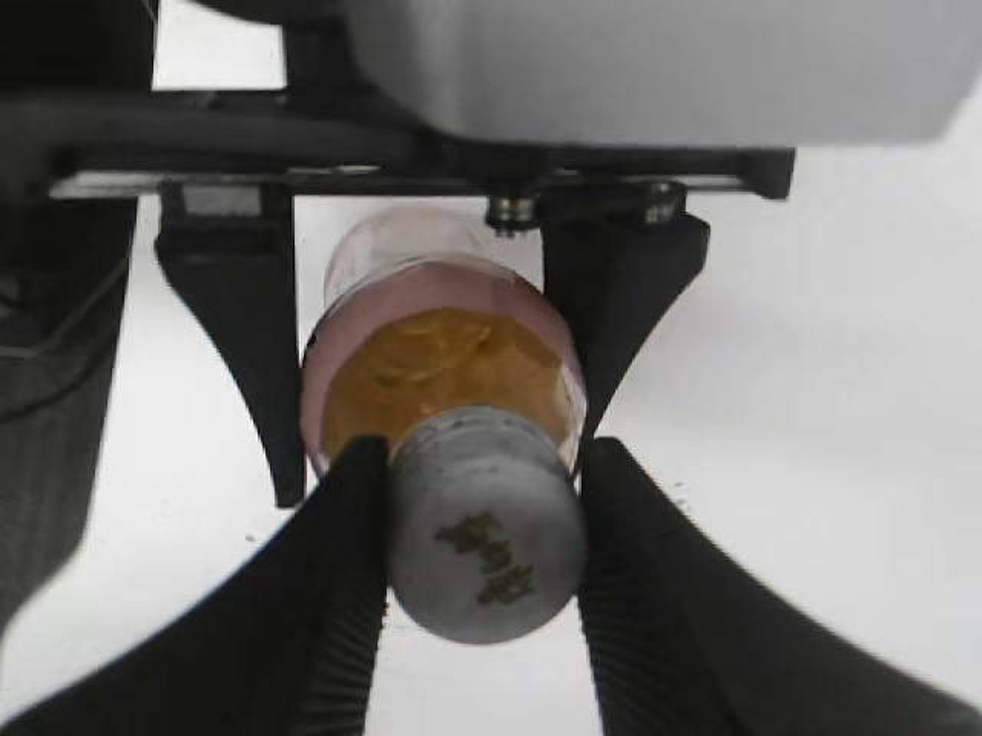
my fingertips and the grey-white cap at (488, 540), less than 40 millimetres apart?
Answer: Yes
